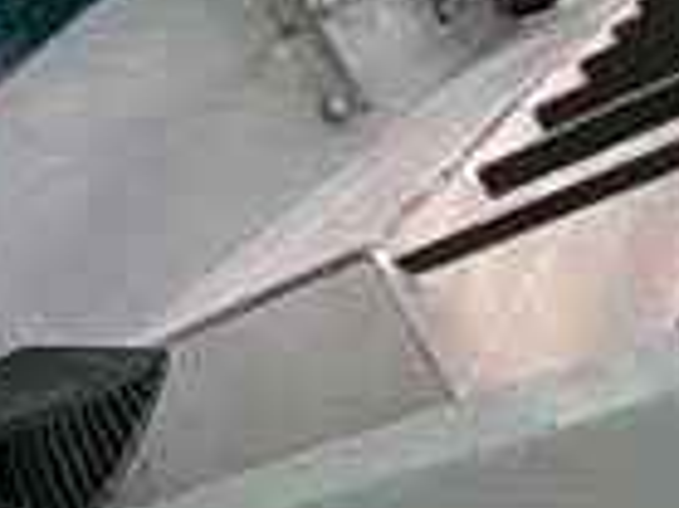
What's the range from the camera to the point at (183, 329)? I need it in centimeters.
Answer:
Close to 136.0 cm.
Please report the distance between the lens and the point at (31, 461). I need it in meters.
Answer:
I'd say 0.148 m.
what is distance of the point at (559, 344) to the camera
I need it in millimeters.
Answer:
Maybe 1500 mm.
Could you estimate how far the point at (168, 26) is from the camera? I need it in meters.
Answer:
Approximately 1.985 m.
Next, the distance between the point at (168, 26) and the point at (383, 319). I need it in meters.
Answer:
About 0.972 m, straight-line.
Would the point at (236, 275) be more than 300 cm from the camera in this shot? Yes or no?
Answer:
no
